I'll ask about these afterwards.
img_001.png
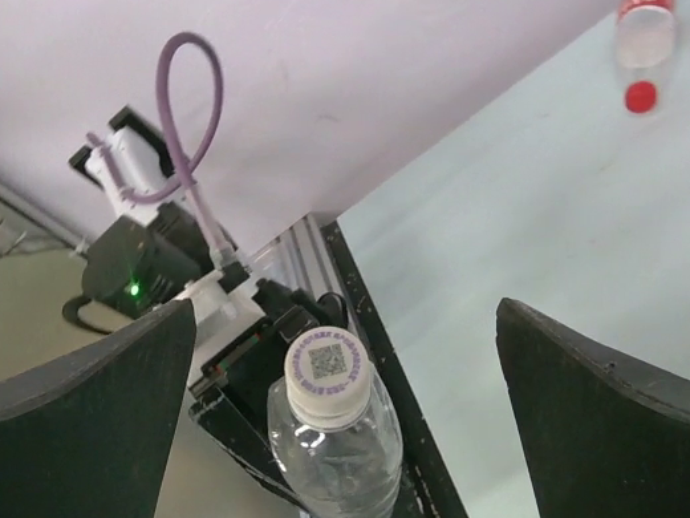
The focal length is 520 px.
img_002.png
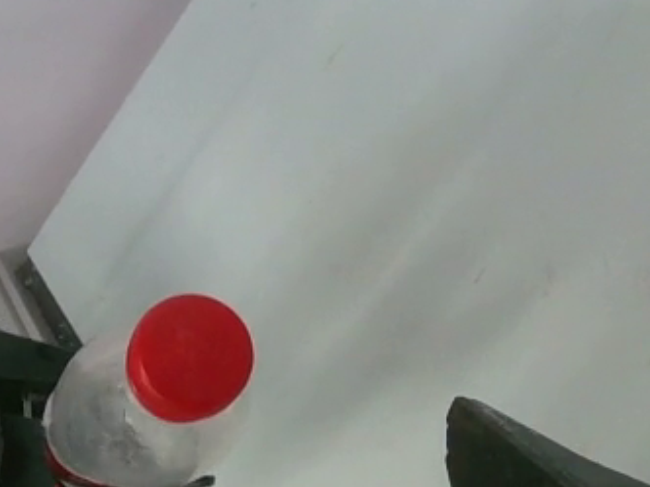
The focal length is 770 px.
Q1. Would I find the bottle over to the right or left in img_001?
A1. right

